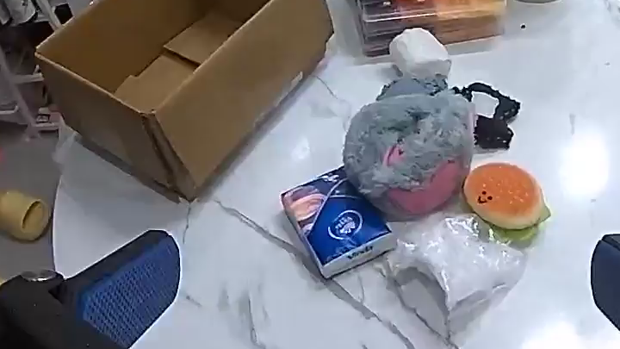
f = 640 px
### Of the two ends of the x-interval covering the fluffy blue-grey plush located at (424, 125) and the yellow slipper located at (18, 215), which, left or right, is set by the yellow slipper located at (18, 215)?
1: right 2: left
2

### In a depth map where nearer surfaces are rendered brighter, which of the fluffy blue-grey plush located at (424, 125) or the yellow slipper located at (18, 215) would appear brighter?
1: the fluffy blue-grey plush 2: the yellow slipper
1

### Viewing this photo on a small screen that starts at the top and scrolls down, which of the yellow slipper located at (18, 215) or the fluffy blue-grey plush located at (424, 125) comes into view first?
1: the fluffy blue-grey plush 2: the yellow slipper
1

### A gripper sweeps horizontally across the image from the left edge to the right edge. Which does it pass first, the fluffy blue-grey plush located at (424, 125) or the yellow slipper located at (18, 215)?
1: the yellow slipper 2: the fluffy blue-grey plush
1

